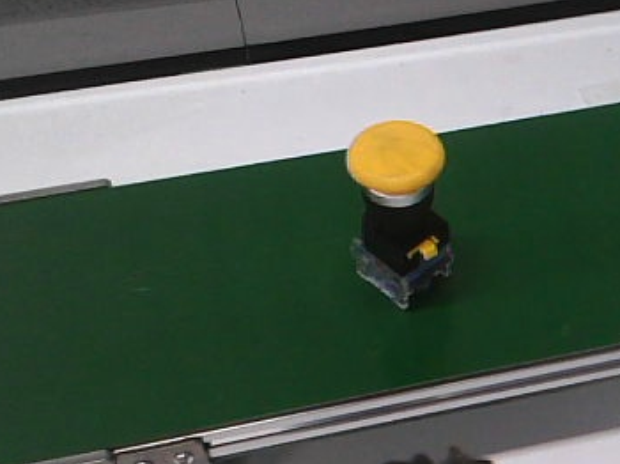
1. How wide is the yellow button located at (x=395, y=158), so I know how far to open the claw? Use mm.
38 mm.
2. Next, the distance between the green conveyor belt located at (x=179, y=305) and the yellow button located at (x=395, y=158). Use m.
0.12 m.
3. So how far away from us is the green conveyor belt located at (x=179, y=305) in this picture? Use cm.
39 cm.
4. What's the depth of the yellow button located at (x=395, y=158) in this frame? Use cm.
34 cm.
